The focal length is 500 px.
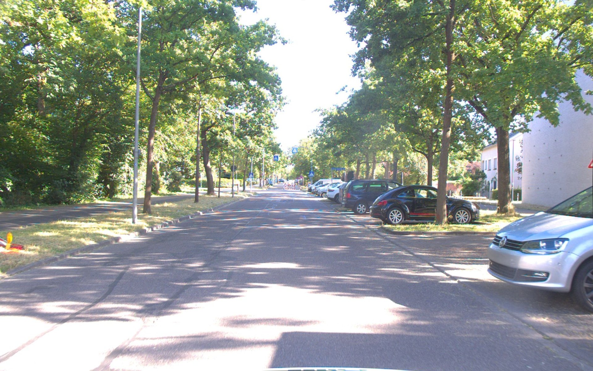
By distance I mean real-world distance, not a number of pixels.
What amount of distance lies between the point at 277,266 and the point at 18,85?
19.3 meters

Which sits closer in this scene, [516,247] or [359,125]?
[516,247]

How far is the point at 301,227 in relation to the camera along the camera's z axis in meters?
17.1

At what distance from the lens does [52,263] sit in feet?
32.2

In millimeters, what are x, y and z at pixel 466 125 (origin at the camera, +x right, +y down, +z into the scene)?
(11087, -3644, 33524)

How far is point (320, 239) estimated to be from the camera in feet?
44.9

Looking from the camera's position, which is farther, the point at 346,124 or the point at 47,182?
the point at 346,124

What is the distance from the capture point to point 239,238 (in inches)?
553

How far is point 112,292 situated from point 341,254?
5192mm

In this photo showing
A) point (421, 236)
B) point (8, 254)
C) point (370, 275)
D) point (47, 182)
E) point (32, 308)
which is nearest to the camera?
point (32, 308)

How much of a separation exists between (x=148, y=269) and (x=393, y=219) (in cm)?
1179

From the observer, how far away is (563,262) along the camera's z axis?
6107mm

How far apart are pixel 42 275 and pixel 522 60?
517 inches

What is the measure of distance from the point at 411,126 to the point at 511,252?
28.8 metres

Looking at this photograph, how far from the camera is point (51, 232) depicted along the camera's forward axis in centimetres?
1354

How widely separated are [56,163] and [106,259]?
20667 millimetres

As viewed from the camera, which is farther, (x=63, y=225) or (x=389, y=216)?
(x=389, y=216)

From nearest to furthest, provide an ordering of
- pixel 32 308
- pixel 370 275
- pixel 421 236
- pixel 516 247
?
1. pixel 32 308
2. pixel 516 247
3. pixel 370 275
4. pixel 421 236

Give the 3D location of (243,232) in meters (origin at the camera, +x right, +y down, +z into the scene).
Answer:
(-1.79, 1.48, 15.38)

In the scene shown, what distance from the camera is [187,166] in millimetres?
62170

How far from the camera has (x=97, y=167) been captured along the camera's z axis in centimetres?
3438

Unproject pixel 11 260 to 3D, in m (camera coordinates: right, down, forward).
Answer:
(-5.42, 1.40, 9.34)

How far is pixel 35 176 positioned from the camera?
2602 cm
